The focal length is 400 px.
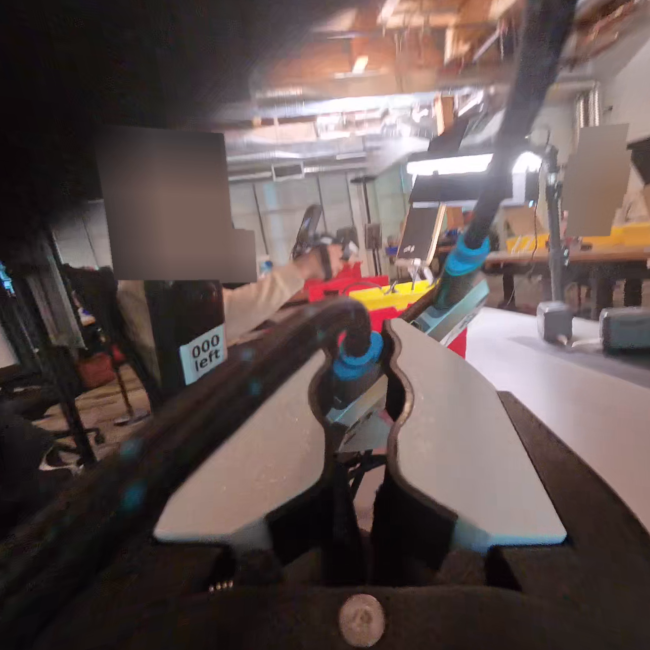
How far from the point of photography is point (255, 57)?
0.228ft

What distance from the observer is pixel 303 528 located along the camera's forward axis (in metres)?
0.069

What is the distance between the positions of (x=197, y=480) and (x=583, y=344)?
0.717 meters

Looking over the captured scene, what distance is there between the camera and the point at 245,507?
67 millimetres

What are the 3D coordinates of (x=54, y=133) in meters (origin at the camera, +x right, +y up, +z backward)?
(-0.046, 0.033, -0.076)

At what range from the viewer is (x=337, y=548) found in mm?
252

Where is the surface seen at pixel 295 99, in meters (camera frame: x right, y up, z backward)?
(-0.274, 2.492, -4.639)

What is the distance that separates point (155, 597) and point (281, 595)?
1.9 cm

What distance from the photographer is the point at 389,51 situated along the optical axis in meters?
4.853

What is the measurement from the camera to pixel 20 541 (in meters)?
0.063

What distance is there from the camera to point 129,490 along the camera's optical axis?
0.072m

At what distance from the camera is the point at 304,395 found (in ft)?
0.302

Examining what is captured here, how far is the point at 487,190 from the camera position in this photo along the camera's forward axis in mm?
99

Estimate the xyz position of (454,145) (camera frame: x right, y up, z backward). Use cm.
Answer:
(41.3, 55.1, -122.7)

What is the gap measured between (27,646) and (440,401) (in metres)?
0.077
